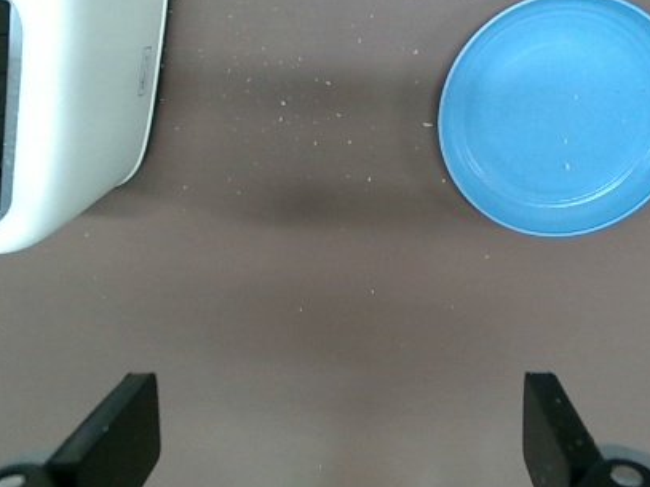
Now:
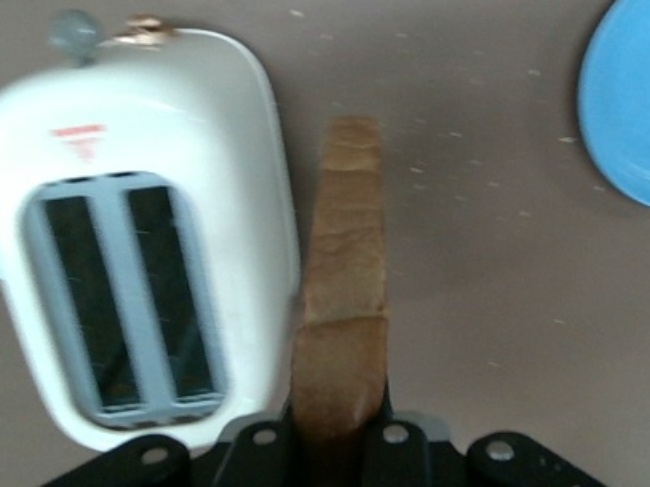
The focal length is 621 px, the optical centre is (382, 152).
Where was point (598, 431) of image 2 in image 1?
[377, 406]
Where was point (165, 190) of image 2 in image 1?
[8, 6]
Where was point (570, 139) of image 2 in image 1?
[430, 126]
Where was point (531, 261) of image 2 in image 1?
[362, 225]
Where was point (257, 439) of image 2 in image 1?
on the gripper
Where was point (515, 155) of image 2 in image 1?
[376, 122]
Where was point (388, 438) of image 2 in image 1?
on the gripper
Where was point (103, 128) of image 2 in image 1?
out of view
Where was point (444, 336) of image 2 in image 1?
[263, 266]
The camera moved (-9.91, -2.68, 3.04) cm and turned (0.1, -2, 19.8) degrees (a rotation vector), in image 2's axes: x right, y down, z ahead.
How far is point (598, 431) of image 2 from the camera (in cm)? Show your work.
Same point in image 1: (377, 406)
Lens distortion: small
Without the rotation = (377, 406) rotated by (-0.1, 2, -19.8) degrees = (485, 391)
Disparity in x = 485 - 598 = -113 px
Pixels from centre = 485 - 382 = 103 px
Depth = (focal length * move right - pixels from centre * move ahead) / disparity = (621 * (-9.91) - 103 * 3.04) / (-113) = (-6154.11 - 313.12) / (-113) = -6467.23 / (-113) = 57.2 cm
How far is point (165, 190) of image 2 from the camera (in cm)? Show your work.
Same point in image 1: (8, 6)
Lens distortion: small
Without the rotation = (8, 6) rotated by (-0.1, 2, -19.8) degrees = (10, 139)
Disparity in x = 10 - 165 = -155 px
Pixels from centre = 10 - 382 = -372 px
Depth = (focal length * move right - pixels from centre * move ahead) / disparity = (621 * (-9.91) - (-372) * 3.04) / (-155) = (-6154.11 - (-1130.88)) / (-155) = -5023.23 / (-155) = 32.4 cm
